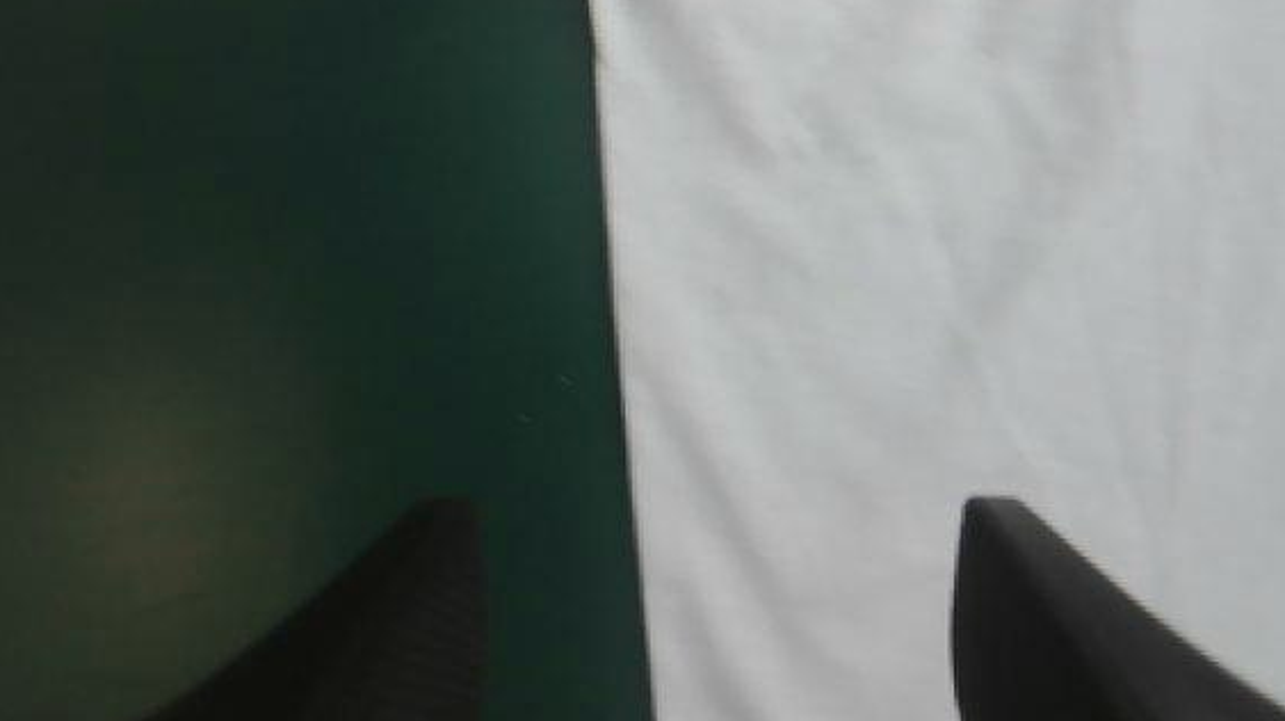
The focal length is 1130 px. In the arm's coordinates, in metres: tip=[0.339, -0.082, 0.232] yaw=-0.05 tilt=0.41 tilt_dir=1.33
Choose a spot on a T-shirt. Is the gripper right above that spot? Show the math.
T-shirt: pixel (1028, 110)
Where the gripper would land: (671, 434)
Error right in the image ≈ 0.091 m
Error up in the image ≈ 0.078 m
Image right, in the arm's axes = (cos(yaw), sin(yaw)) = (cos(-0.05), sin(-0.05)) = (0.999, -0.050)
Image up, in the arm's axes = (-sin(yaw), cos(yaw)) = (0.050, 0.999)
Move = error right * image right + error up * image up = 0.091 * (0.999, -0.050) + 0.078 * (0.050, 0.999) = (0.095, 0.073) m
Target = tip + move = (0.339, -0.082) + (0.095, 0.073) = (0.434, -0.009) m
Distance to move = sqrt(0.095^2 + 0.073^2) = 0.120 m
Lined up (within 0.02 m)? 0.120 >= 0.02, so no
